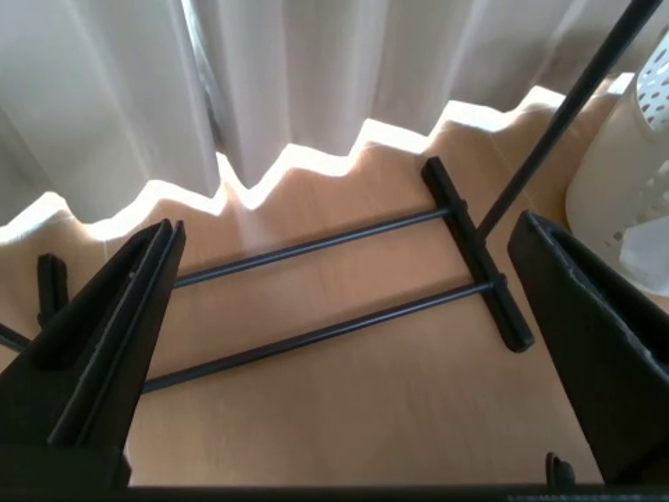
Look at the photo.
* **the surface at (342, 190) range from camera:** 0.931 metres
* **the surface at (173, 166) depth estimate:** 0.812 metres
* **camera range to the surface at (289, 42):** 0.699 metres
